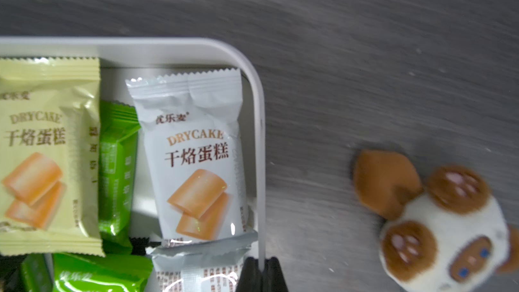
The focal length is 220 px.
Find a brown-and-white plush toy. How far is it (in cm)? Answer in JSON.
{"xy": [448, 240], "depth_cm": 12.0}
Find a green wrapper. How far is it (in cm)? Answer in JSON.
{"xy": [35, 273], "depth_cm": 11.4}
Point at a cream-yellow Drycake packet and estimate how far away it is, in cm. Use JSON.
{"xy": [45, 118], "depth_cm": 9.7}
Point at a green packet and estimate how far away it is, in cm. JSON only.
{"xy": [99, 285], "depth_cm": 11.1}
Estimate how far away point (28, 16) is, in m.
0.124
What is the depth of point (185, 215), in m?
0.105
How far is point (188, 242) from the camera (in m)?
0.106
